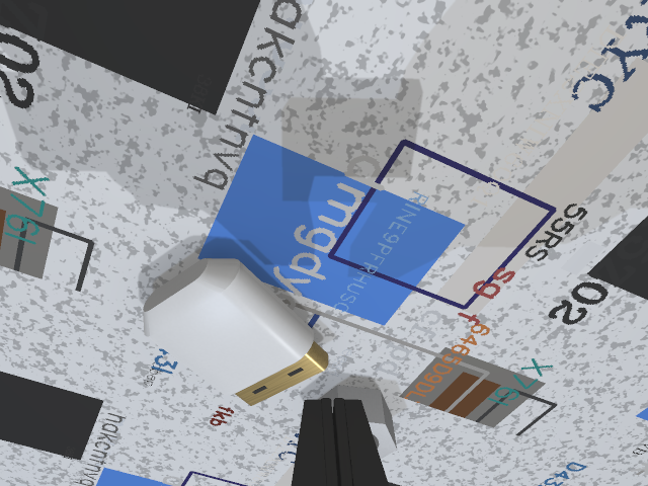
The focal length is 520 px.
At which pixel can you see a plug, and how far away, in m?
(232,331), 0.142 m

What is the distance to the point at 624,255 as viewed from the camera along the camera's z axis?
0.147 metres

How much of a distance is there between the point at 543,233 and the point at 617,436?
0.337 ft

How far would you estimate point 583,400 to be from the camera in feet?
0.604

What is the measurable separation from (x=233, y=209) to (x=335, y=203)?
0.087 feet

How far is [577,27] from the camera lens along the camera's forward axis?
111mm

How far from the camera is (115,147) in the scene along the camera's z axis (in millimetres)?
123

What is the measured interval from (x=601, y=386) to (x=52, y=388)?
18.6 cm

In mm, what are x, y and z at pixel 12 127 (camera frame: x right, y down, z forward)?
(-74, -28, 119)

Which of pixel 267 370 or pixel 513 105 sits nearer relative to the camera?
pixel 513 105

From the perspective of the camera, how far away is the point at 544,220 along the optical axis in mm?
139

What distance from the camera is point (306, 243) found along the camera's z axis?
0.142m

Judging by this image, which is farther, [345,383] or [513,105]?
[345,383]

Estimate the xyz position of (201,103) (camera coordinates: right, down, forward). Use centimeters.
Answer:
(-2.8, -3.2, 11.7)

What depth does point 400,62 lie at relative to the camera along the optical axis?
0.373 feet

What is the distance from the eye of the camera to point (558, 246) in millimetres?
145

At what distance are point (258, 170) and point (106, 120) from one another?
3.7 cm
